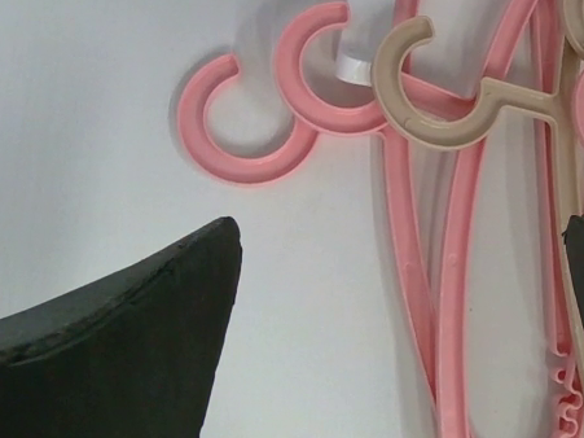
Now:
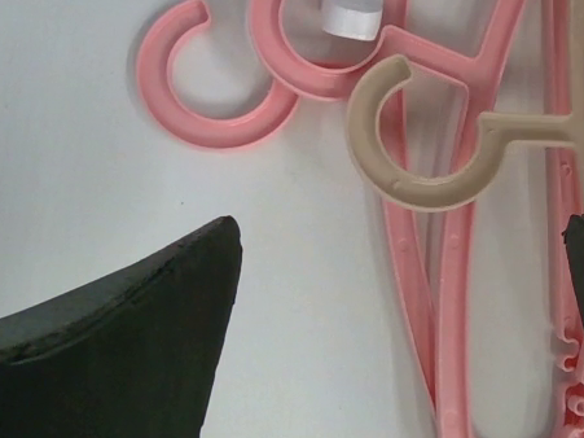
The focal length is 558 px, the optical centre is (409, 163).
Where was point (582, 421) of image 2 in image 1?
[570, 427]
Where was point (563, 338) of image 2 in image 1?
[557, 353]
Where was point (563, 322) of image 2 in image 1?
[557, 337]
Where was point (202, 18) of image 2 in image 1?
[233, 71]
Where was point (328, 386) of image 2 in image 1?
[342, 393]
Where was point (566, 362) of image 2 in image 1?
[559, 374]
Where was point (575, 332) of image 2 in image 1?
[567, 346]
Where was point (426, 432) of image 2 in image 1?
[430, 436]
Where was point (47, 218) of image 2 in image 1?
[100, 242]
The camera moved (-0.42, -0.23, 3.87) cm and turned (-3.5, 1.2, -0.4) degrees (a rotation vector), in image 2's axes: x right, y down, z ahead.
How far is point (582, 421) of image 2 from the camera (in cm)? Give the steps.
In image 1: (570, 427)
Lens distortion: small
With the camera's turn undone = (570, 427) rotated by (3.5, -1.2, 0.4) degrees = (552, 386)
Disparity in y = 386 - 421 = -35 px
Pixels from centre = 386 - 163 = 223 px
Depth = (focal length * move down - pixels from centre * move ahead) / disparity = (558 * (-0.23) - 223 * 3.87) / (-35) = (-128.34 - 863.01) / (-35) = -991.35 / (-35) = 28.3 cm
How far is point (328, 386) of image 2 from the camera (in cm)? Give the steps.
In image 1: (342, 393)
Lens distortion: small
With the camera's turn undone = (342, 393) rotated by (3.5, -1.2, 0.4) degrees = (330, 354)
Disparity in y = 354 - 386 = -32 px
Pixels from centre = 354 - 163 = 191 px
Depth = (focal length * move down - pixels from centre * move ahead) / disparity = (558 * (-0.23) - 191 * 3.87) / (-32) = (-128.34 - 739.17) / (-32) = -867.51 / (-32) = 27.1 cm
